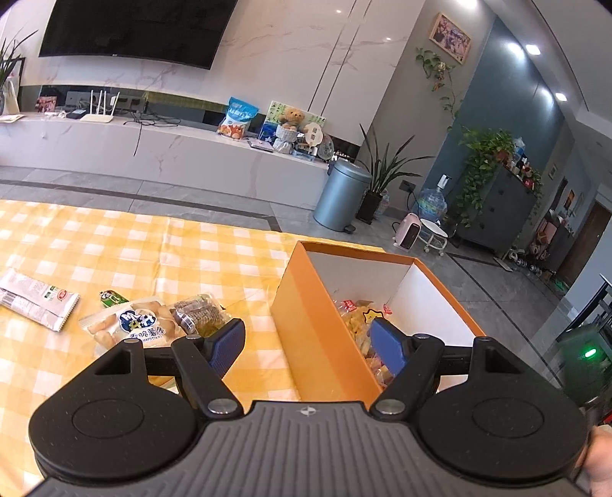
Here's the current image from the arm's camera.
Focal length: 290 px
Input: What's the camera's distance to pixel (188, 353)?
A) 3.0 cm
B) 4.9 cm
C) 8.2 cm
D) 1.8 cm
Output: C
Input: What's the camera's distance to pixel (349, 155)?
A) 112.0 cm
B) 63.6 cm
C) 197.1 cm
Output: C
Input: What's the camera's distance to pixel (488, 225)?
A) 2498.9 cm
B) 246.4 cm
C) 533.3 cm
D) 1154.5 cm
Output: B
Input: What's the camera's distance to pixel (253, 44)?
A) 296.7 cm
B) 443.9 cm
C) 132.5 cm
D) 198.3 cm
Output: C
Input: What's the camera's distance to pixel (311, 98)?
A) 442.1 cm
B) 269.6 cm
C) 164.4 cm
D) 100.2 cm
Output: C
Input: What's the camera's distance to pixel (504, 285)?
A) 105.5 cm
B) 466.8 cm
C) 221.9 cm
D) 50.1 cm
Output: C
